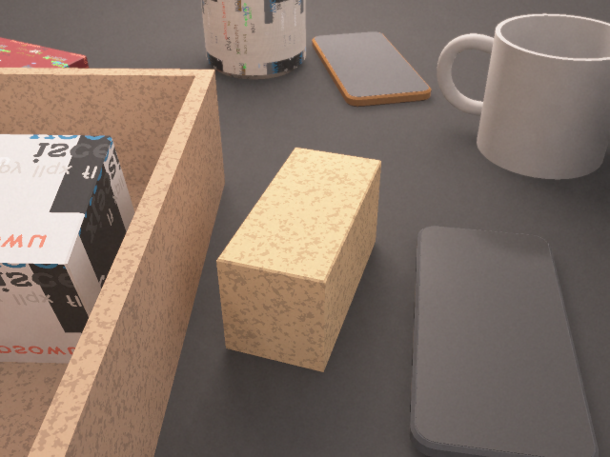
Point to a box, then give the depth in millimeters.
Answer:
[300, 258], 263 millimeters

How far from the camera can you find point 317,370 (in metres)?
0.28

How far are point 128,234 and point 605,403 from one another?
20.4cm

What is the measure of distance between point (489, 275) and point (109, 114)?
230mm

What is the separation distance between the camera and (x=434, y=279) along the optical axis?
12.57 inches

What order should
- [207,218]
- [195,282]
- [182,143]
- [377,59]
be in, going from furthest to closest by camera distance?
[377,59] > [207,218] > [195,282] > [182,143]

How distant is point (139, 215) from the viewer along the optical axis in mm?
248

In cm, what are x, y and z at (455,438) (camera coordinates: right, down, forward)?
(5.7, 7.9, 24.4)

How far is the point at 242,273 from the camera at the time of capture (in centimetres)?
26.2

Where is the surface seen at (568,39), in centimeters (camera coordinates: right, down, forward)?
(17.7, -12.7, 43.5)

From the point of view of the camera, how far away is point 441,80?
44.9cm

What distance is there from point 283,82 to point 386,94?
0.301ft

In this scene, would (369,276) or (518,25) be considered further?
(518,25)

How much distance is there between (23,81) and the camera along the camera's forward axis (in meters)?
0.36

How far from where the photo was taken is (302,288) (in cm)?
25.6

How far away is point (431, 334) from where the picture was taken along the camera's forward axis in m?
0.29

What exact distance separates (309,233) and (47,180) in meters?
0.11

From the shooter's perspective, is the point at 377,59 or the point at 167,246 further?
the point at 377,59
